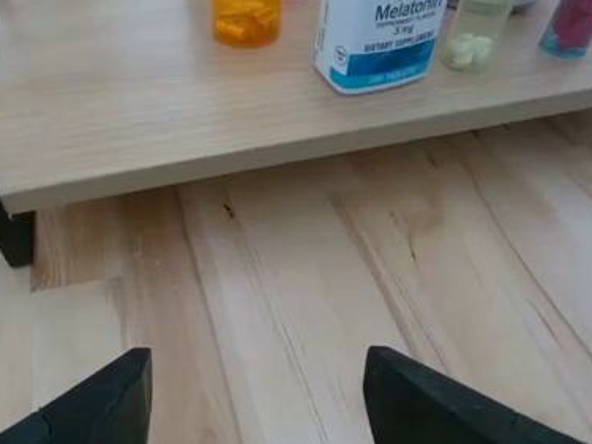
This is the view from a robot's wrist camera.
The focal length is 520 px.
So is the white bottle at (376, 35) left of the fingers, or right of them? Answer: right
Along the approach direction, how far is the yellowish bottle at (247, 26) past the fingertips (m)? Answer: 0.205
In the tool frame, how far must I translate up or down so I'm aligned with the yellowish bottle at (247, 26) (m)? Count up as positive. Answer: 0.086
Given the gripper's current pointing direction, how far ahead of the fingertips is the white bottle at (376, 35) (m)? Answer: 0.146
